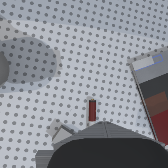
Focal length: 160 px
Input: Tell me the distance from the camera to the surface at column 66, row 57.
Output: 23.7 centimeters
Input: Work out how far the surface at column 161, row 52 is from the battery seen at column 92, row 112.
Output: 15.3 centimeters
Input: need distance the surface at column 125, row 105 to the surface at column 102, row 90
Output: 4.4 centimeters
Input: What's the distance from my viewpoint to the battery seen at column 92, row 112?
Output: 23.0 centimeters
Input: If I'm looking through this camera, how far away is the surface at column 58, row 61?
Output: 23.6 centimeters
Input: The surface at column 145, row 26 is how far from the camera?
Output: 25.5 centimeters
